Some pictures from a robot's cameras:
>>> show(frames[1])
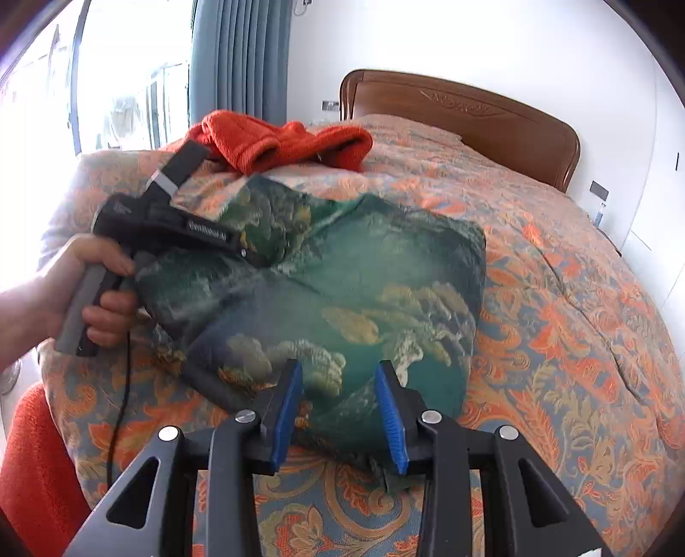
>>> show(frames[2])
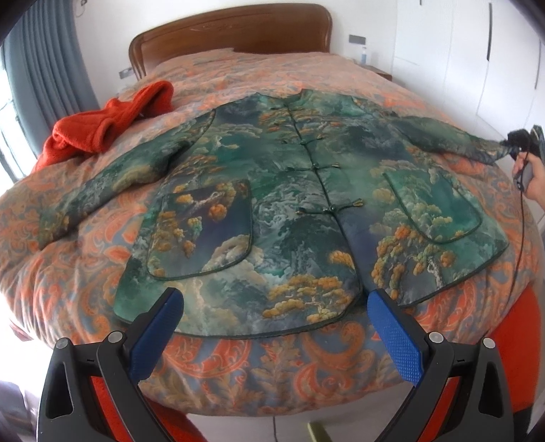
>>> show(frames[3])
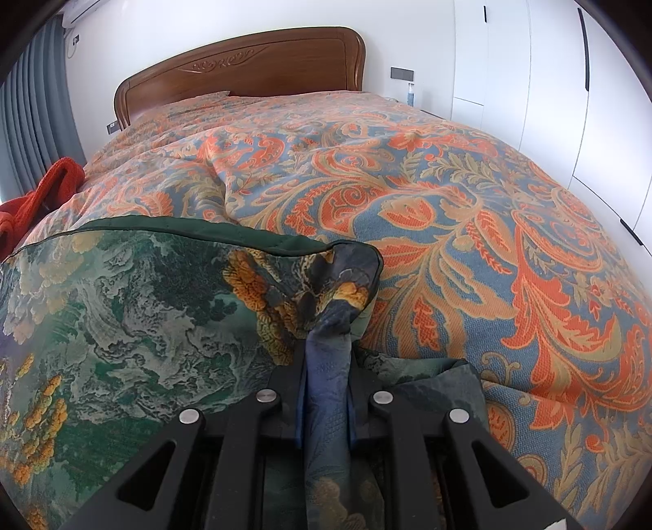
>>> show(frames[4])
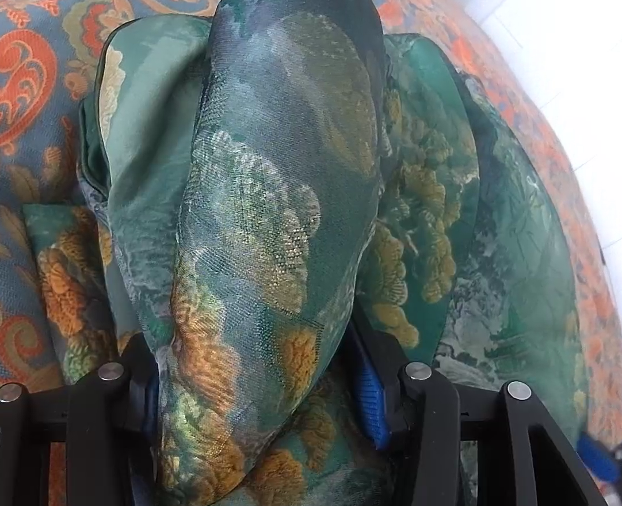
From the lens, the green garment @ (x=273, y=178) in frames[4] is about 7 cm away.
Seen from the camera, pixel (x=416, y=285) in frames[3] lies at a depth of 12 cm.
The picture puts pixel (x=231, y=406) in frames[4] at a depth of 6 cm.
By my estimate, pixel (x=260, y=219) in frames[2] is 25 cm from the camera.
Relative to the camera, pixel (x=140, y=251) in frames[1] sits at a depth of 18 cm.
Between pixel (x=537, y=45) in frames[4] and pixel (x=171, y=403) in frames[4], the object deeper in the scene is pixel (x=537, y=45) in frames[4].
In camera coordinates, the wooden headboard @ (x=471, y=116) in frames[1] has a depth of 123 cm.
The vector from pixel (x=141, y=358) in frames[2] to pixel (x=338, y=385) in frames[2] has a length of 20 cm.
